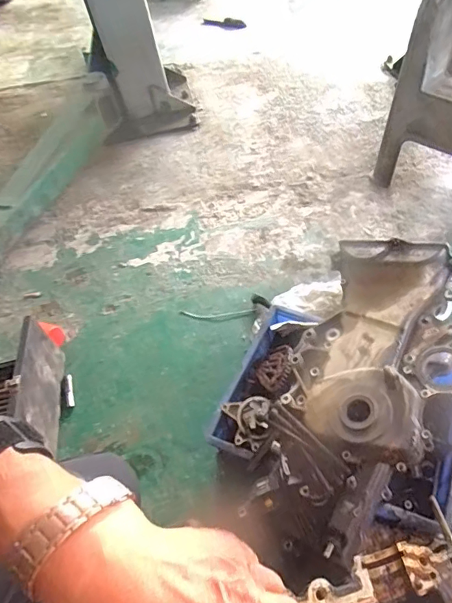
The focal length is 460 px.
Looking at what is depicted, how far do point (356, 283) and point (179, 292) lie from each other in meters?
0.506

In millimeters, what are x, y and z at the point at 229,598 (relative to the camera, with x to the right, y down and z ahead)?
(3, 155, 250)

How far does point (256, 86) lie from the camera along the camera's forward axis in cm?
181.7

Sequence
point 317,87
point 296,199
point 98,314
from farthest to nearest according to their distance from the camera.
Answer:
point 317,87 → point 296,199 → point 98,314

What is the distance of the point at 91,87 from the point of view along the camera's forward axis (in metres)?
1.592

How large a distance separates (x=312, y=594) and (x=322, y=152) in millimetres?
1379

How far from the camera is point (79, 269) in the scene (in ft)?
4.212

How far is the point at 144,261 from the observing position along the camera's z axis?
1.273 m

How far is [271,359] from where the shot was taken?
35.63 inches

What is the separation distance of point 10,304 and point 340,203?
3.070 feet

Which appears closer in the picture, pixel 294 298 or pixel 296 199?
pixel 294 298

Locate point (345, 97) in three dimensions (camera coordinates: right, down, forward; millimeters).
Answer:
(455, -773, 1646)

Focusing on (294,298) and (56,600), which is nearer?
(56,600)

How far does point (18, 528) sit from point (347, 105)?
5.606 ft

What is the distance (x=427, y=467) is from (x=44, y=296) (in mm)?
989

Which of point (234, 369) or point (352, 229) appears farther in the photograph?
point (352, 229)

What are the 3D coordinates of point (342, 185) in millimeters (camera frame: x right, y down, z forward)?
(362, -361, 1358)

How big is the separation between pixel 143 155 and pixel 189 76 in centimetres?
60.8

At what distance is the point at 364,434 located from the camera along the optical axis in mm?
674

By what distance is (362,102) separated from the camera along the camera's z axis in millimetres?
1609

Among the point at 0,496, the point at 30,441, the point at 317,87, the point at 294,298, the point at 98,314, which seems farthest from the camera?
the point at 317,87

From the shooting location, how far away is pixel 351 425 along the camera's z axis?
686 mm

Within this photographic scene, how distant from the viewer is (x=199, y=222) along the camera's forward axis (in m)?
1.339
